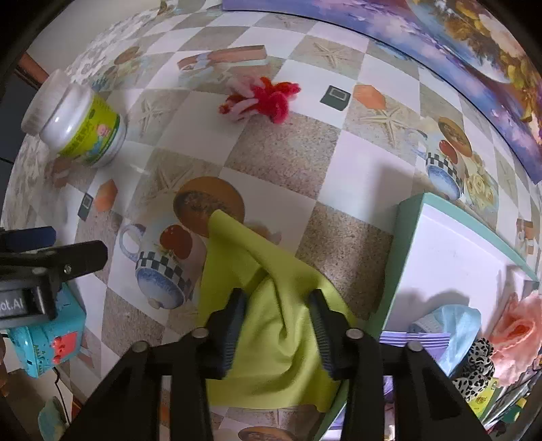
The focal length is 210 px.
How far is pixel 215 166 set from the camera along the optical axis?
135mm

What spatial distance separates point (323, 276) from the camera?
0.124 metres

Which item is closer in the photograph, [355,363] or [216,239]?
[355,363]

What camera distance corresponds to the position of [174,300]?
130 millimetres

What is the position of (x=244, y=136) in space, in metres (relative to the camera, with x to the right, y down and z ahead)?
(-0.022, -0.073, 0.136)

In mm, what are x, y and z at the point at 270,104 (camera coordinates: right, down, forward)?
(-3, -91, 120)

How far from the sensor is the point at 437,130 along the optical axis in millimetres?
132

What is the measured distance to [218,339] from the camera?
0.075 metres

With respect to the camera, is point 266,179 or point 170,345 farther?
point 266,179

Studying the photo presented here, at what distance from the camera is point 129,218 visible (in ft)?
0.440

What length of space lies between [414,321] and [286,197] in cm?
13.3

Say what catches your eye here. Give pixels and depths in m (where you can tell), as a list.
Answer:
- blue cloth (453,325)
- tray (402,245): 0.108 m
- counter (281,155): 0.134 m
- green cloth (271,305): 0.122 m

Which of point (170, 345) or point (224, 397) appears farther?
point (224, 397)

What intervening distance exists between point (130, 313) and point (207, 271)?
82 millimetres

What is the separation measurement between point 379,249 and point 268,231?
0.250 ft

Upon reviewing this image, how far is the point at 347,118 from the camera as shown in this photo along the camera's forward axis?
135 millimetres

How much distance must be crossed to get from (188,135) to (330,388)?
21.3 centimetres

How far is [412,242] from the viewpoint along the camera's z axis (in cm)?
9.7
